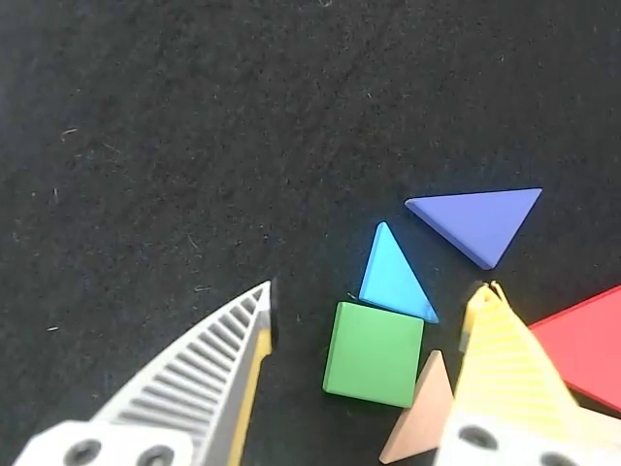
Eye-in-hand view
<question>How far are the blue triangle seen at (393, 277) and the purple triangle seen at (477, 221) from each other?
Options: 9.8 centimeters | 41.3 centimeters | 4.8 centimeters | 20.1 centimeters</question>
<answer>4.8 centimeters</answer>
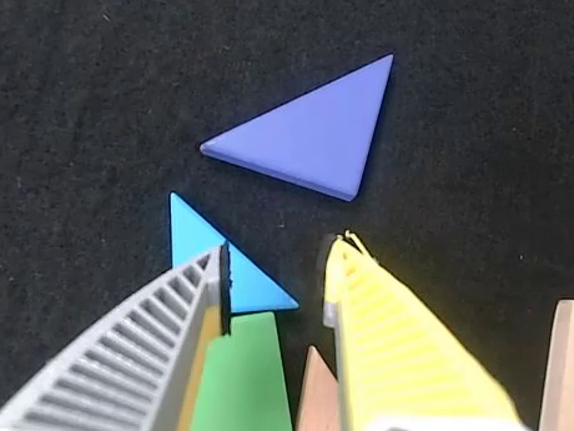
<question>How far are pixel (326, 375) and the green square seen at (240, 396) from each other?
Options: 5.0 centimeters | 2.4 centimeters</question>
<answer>2.4 centimeters</answer>
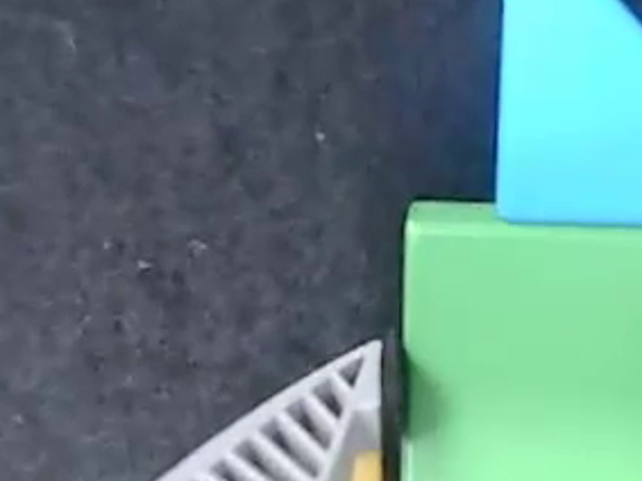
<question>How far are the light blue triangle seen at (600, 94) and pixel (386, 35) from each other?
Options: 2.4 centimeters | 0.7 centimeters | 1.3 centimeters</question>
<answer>2.4 centimeters</answer>
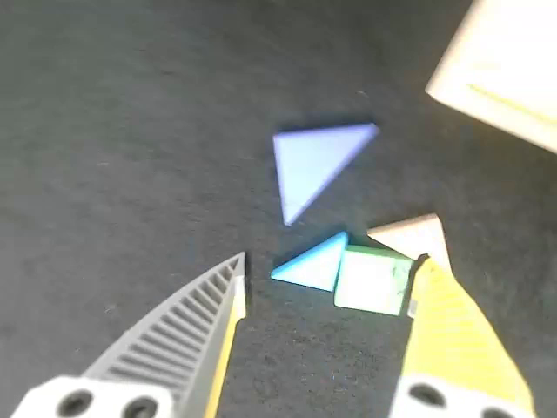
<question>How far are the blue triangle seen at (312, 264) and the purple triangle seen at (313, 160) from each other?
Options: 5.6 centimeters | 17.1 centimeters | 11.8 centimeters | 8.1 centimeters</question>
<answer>5.6 centimeters</answer>
